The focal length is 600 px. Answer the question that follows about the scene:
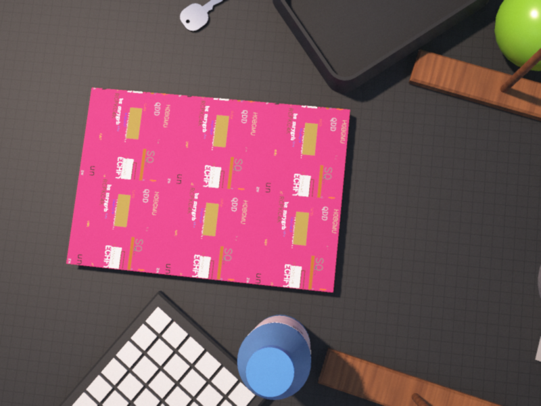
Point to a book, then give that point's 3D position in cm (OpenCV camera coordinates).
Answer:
(210, 189), at (-5.3, -1.2, 52.6)

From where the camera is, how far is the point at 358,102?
0.54 m

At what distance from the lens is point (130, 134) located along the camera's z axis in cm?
53.7

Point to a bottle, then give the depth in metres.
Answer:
[275, 358], 0.373 metres

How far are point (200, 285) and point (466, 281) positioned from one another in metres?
0.23

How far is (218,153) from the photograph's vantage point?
1.738ft

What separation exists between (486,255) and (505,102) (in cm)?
13.4

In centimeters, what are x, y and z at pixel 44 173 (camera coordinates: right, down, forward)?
(-20.8, -2.7, 55.3)

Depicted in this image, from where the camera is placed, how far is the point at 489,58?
54.0cm

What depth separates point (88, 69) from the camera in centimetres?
56.2

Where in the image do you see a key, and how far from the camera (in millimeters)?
[197, 15], 558 millimeters

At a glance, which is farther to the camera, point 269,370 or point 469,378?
point 469,378

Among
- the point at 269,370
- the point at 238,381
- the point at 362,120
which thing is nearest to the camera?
the point at 269,370

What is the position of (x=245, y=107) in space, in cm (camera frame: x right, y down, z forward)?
(-2.3, -8.5, 53.3)

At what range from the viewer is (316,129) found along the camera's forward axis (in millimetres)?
527

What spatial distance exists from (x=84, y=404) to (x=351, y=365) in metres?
0.23

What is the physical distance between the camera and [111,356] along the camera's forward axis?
0.52m

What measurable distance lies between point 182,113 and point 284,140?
0.10 metres

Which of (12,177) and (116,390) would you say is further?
(12,177)

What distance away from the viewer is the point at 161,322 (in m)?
0.51
